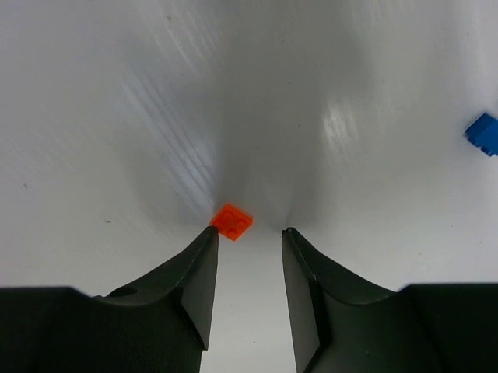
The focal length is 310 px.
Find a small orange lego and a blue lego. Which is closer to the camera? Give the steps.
Small orange lego: at (231, 221), depth ~ 15.1 cm
Blue lego: at (482, 134), depth ~ 11.6 cm
Compare the depths: 11.6 < 15.1
Closer to the camera: blue lego
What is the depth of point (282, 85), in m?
0.116
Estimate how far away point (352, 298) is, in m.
0.066
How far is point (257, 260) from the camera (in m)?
0.168
